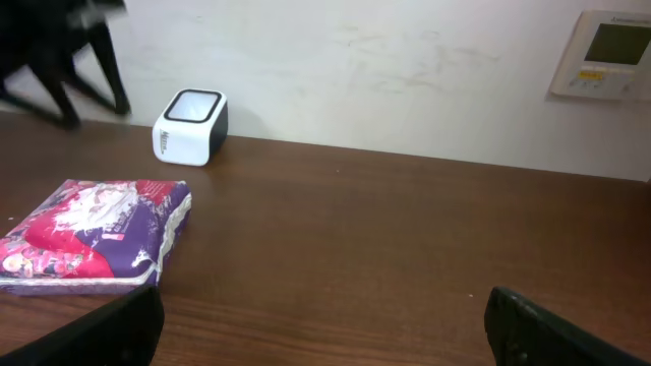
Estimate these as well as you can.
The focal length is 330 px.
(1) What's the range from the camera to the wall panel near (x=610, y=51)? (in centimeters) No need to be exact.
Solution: 51
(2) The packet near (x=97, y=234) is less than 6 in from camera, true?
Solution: no
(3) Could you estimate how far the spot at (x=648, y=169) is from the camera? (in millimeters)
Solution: 604
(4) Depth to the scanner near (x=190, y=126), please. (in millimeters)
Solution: 496
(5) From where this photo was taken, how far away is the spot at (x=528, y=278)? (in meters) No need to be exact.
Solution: 0.36
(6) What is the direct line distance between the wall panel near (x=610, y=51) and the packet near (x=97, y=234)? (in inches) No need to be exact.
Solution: 29
